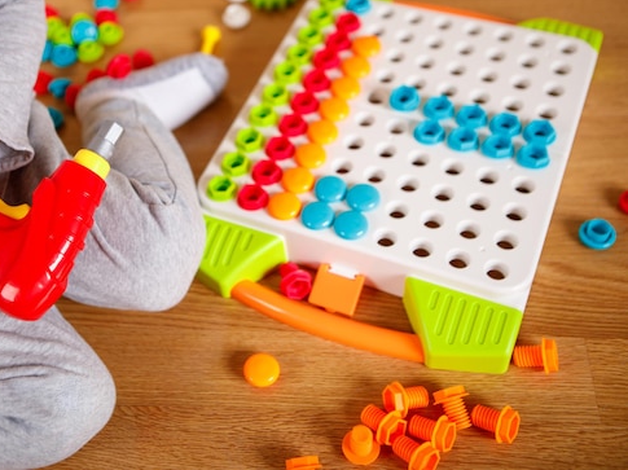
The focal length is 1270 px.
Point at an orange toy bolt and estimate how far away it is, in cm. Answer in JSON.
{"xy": [497, 422], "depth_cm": 75.8}
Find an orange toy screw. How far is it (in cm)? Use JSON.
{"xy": [538, 355], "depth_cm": 78.8}
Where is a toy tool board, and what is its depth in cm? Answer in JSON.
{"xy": [408, 141], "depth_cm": 88.5}
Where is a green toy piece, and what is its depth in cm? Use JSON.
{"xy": [461, 328], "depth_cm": 79.7}
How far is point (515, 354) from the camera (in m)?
0.794
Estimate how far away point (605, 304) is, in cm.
81.7
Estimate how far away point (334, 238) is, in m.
0.838
